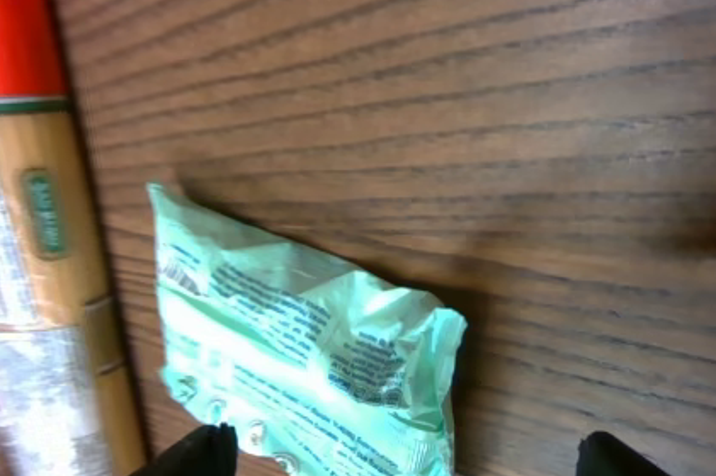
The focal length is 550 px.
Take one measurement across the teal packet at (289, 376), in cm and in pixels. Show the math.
Real size ≈ 6.5 cm
Edge pixels: (258, 454), (337, 256)
Size in pixels = √((337 − 258)² + (454 − 256)²) = 213 px
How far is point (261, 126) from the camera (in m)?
0.165
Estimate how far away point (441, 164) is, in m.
0.142
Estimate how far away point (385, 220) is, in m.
0.154
